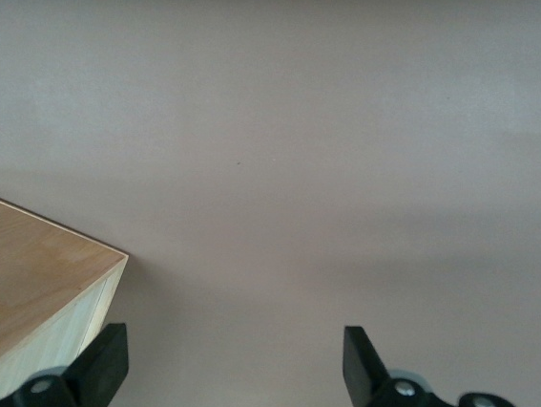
How far does point (226, 130) lie from the point of view of this shot?
approximately 55.9 cm
How far does point (192, 116) lie from the point of view of this shot?
approximately 55.4 cm
How far does point (348, 8) lie from the point of view of this shot?
approximately 52.0 cm
How far does point (350, 121) lie from the point of view of this shot?
approximately 55.4 cm
How far does point (92, 88) lie from the point of view of this shot?
approximately 55.1 cm
How far does point (494, 138) lie from the point of view of this shot?
approximately 55.9 cm
